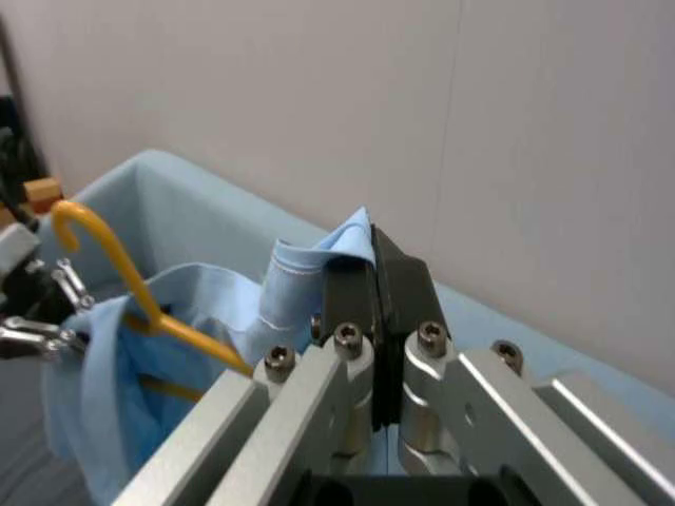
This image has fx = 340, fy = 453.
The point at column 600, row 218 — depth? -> approx. 0.491 meters
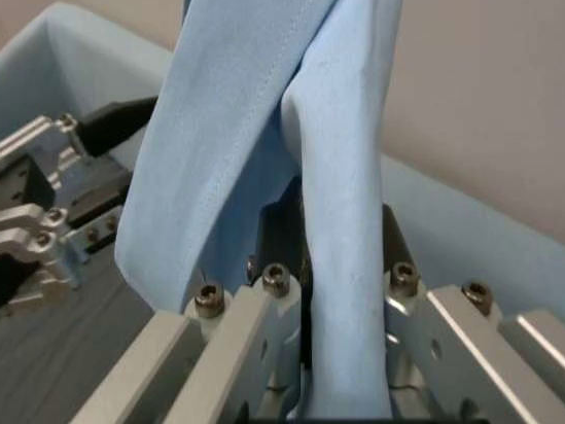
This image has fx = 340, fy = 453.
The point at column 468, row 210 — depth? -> approx. 0.606 meters
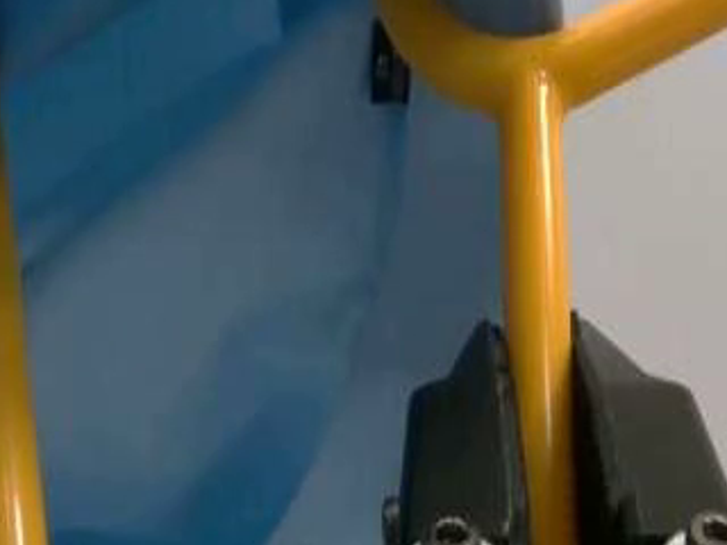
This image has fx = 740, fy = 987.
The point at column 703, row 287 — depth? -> approx. 0.522 meters
